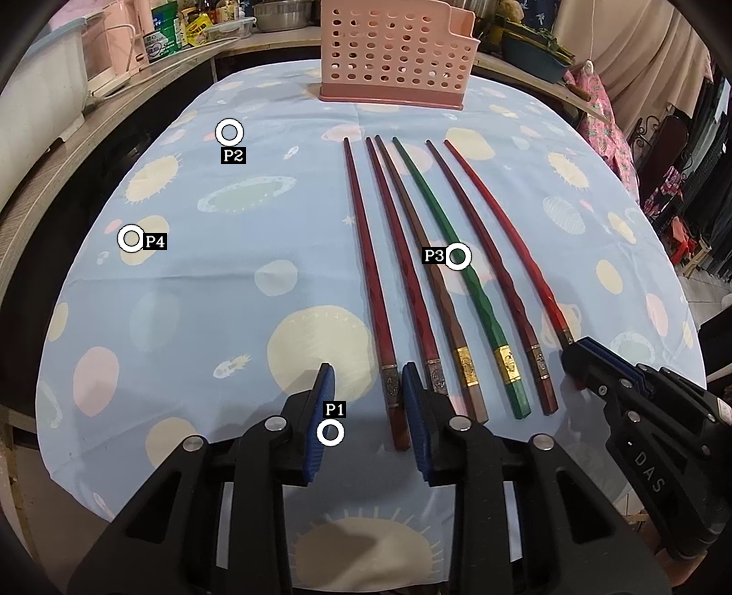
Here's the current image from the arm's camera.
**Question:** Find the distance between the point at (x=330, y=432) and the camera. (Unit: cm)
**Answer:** 11.4 centimeters.

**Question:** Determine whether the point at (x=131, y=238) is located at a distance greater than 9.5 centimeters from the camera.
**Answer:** Yes.

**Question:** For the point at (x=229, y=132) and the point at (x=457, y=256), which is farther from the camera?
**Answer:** The point at (x=229, y=132).

